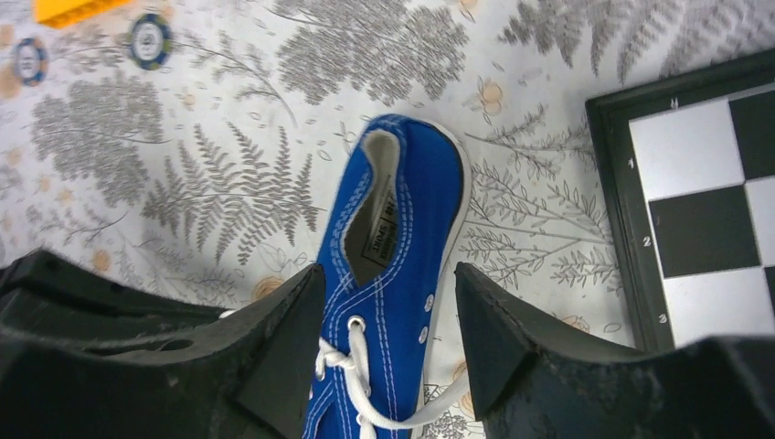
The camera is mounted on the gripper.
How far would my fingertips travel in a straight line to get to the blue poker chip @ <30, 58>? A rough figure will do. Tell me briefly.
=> Right now, the blue poker chip @ <30, 58> is 16 inches from the gripper tips.
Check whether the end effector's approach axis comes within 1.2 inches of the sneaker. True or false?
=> true
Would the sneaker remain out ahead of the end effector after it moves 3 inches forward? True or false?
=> false
